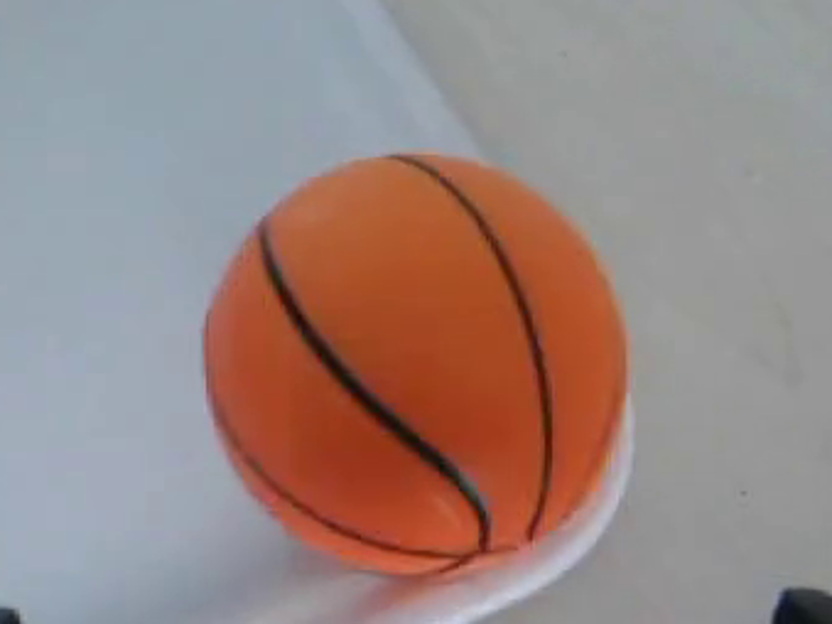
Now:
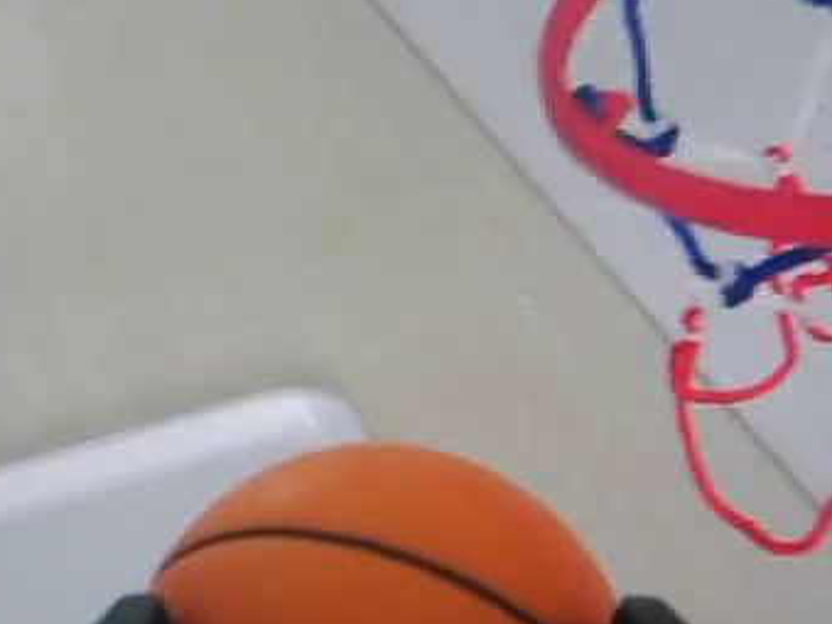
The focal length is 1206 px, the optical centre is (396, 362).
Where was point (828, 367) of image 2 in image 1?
out of view
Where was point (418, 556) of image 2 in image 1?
moved
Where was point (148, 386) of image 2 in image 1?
out of view
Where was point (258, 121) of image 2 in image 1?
out of view
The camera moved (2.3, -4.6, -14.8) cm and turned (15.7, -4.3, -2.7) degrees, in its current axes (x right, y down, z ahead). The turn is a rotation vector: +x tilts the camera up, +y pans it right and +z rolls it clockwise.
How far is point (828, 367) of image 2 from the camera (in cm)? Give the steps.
In image 1: out of view, so can't triangulate
Estimated depth ≈ 38.6 cm
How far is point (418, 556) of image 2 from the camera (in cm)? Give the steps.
In image 1: it moved, so can't triangulate
Estimated depth ≈ 11.7 cm
